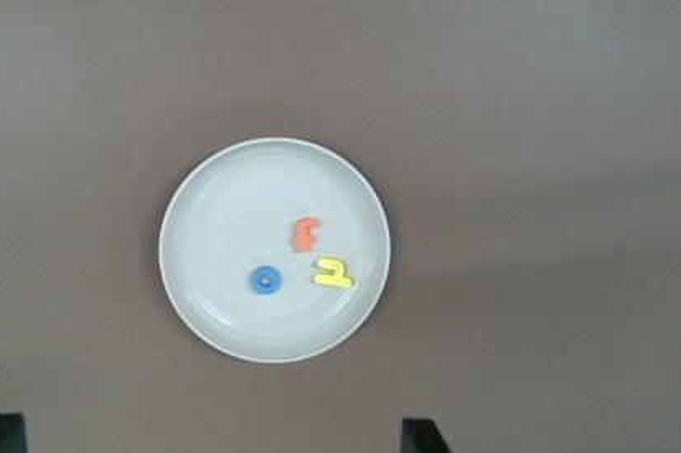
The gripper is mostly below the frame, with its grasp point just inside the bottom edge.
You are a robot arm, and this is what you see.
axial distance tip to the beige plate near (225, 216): 40.0 cm.
